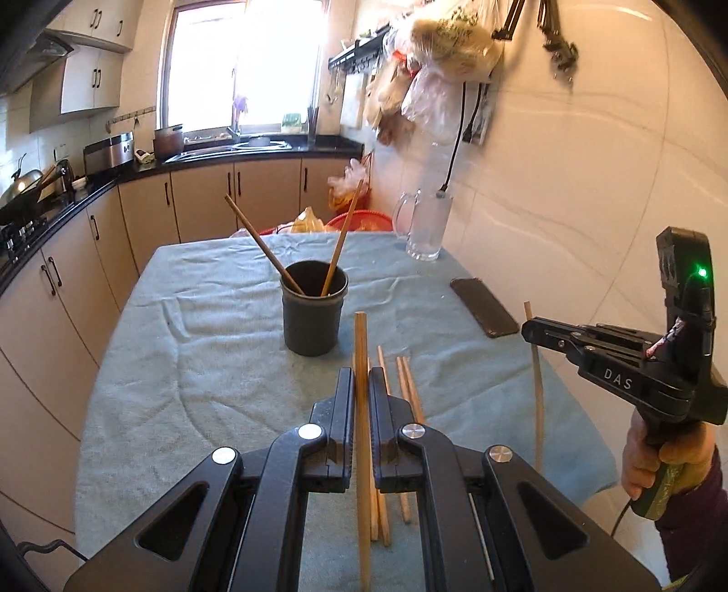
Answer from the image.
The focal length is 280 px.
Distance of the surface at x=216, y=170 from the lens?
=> 47.5 inches
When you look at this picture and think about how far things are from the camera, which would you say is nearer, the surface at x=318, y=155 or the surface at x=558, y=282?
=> the surface at x=558, y=282
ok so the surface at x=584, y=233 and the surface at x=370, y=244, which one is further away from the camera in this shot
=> the surface at x=370, y=244
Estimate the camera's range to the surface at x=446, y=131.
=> 26.5 inches
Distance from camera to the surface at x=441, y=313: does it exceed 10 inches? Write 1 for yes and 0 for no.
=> 1
